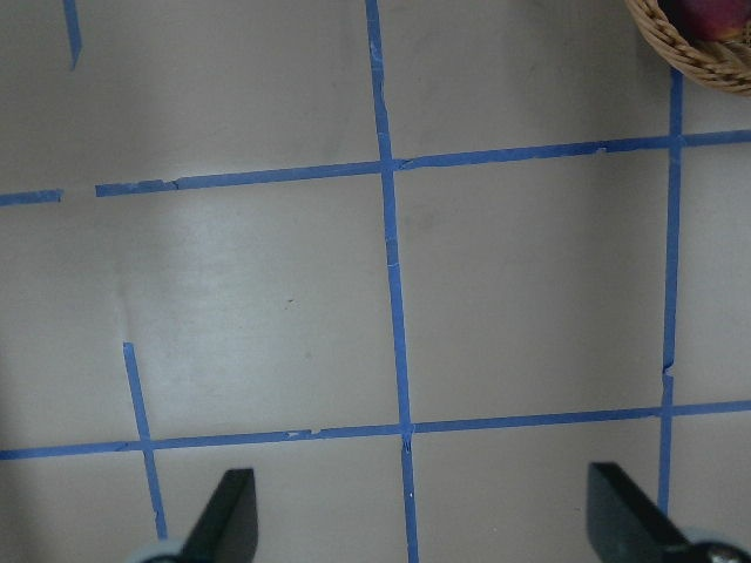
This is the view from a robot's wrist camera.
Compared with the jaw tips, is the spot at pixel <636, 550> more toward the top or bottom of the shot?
The spot at pixel <636, 550> is closer to the bottom edge than the jaw tips.

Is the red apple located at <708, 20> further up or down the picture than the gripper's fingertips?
The red apple located at <708, 20> is further up in the picture.

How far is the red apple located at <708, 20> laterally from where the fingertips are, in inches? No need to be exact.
Best guess: 9 inches right.

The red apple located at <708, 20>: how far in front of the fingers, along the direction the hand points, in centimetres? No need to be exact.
24 centimetres ahead.

